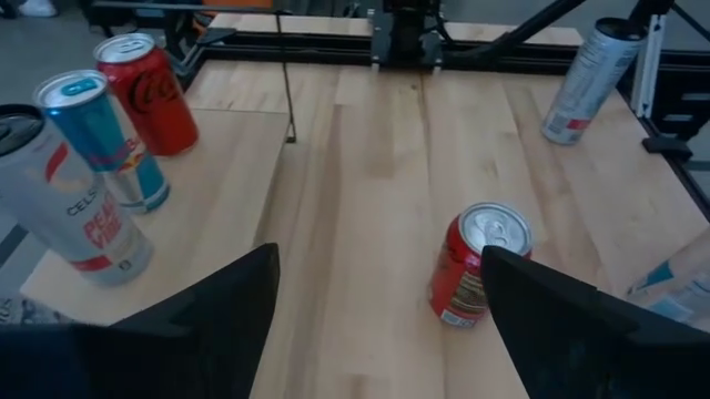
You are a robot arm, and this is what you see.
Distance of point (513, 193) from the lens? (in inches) That's 17.9 inches.
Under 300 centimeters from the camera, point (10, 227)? Yep.
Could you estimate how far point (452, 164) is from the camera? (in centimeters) Around 48.5 centimeters.
